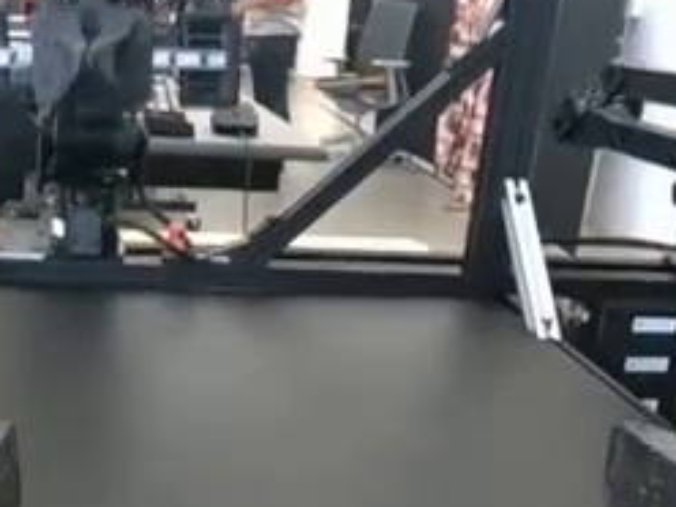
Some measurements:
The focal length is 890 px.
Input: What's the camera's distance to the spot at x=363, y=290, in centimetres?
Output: Approximately 80.0cm.
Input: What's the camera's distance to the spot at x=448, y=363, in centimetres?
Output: Approximately 66.3cm.
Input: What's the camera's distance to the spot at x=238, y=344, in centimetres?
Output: Approximately 64.7cm.
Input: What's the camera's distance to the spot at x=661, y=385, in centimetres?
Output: Approximately 92.7cm.
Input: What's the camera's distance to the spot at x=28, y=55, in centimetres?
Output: Approximately 55.3cm.
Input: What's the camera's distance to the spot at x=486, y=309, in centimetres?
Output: Approximately 80.2cm.
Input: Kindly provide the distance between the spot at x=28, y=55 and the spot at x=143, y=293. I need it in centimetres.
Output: Approximately 24.2cm.
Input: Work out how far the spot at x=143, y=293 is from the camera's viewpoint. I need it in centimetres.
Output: Approximately 73.2cm.
